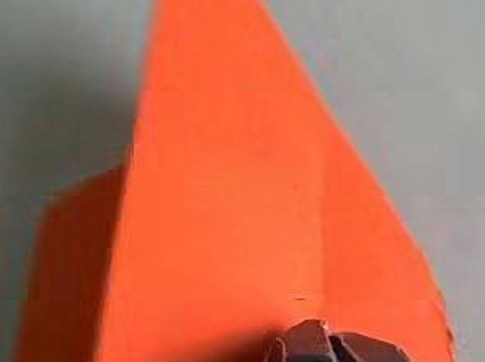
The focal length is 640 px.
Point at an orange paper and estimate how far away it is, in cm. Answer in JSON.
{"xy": [250, 224], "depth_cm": 11.1}
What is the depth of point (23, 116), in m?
0.154
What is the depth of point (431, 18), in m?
0.210
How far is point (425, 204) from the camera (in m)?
0.160
